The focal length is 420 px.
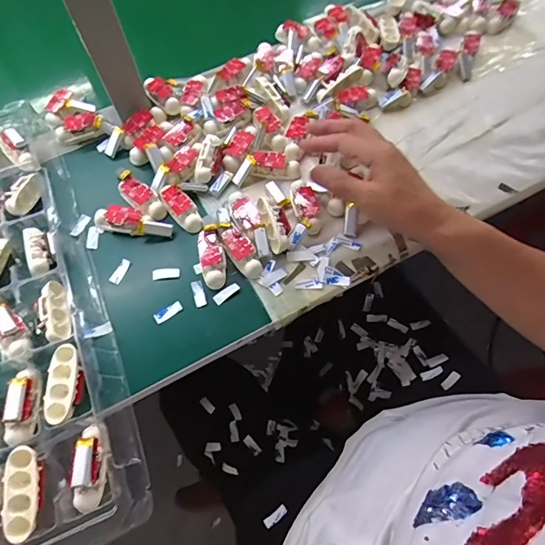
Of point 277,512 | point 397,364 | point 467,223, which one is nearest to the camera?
point 467,223

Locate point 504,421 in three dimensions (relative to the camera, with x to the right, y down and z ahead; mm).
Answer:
(221, 142, 397)

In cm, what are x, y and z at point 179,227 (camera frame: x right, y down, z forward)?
(-10.0, -4.8, 44.8)

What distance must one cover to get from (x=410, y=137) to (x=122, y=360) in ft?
1.34

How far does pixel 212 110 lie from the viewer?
488mm

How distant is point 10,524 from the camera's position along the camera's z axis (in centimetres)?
31.3

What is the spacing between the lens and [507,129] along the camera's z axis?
0.51m

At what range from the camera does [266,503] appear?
1.544 feet

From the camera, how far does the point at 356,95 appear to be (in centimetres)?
50.1

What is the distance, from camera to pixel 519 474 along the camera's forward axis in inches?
10.58

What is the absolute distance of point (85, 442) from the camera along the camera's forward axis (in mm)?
334

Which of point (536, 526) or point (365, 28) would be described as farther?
point (365, 28)

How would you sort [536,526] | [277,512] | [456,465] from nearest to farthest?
[536,526] → [456,465] → [277,512]

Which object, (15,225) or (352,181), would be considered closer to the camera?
(352,181)

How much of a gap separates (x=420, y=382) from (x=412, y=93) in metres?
0.36

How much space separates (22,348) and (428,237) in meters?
0.38

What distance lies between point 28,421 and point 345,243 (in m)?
0.34

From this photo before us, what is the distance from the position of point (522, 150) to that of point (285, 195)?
0.29m

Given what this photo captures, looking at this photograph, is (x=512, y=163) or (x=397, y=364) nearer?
(x=512, y=163)

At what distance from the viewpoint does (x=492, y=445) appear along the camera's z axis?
32.1 centimetres

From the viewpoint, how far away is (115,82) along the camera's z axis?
44.5 centimetres

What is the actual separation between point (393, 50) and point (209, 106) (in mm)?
256

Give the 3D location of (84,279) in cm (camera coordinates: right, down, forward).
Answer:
(-18.8, 0.7, 41.6)
